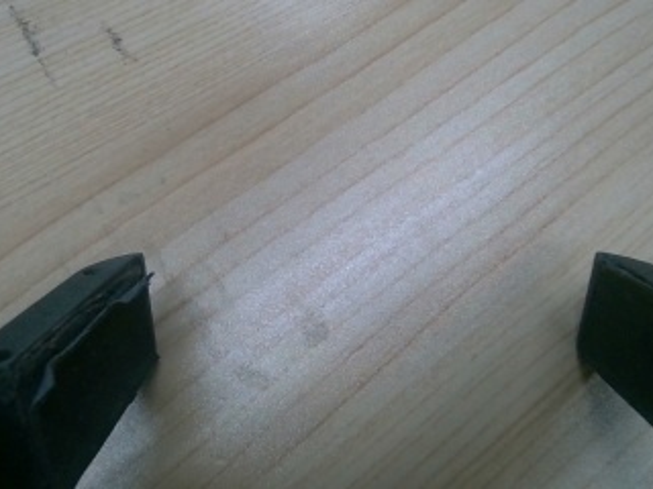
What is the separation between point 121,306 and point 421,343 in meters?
0.06

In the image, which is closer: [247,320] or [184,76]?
[247,320]

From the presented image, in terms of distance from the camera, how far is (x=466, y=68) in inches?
4.94

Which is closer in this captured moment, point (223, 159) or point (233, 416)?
point (233, 416)

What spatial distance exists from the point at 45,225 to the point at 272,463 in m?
0.08

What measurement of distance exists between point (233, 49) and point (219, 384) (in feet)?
0.30

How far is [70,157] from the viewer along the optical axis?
4.50 inches

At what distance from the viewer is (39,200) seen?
4.33 inches

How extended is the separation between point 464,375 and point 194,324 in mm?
61

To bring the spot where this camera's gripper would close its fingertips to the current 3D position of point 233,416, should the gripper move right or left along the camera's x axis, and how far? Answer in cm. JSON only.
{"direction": "left", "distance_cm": 2.7}

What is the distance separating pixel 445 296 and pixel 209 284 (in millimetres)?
55

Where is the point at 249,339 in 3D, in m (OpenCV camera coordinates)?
(-0.017, 0.021, 0.099)

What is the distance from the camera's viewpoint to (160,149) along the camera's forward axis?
115 millimetres

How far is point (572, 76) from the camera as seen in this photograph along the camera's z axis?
0.13 meters

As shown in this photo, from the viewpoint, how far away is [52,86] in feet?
0.40

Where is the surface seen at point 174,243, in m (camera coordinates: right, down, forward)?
(-0.037, 0.000, 0.106)

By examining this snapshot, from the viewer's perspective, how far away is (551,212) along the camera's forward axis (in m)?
0.11

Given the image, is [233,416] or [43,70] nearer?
[233,416]

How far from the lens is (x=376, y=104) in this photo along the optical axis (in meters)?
0.12

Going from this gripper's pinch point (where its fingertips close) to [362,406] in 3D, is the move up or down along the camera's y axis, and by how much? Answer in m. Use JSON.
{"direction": "down", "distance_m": 0.027}

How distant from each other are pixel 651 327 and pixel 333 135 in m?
0.08

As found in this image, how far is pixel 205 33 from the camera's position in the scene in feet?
0.42

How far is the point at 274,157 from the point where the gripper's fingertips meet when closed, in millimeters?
36

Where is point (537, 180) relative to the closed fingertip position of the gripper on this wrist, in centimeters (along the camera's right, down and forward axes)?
(4.7, -2.4, 0.0)

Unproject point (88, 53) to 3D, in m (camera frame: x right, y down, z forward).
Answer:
(-0.069, -0.055, 0.126)
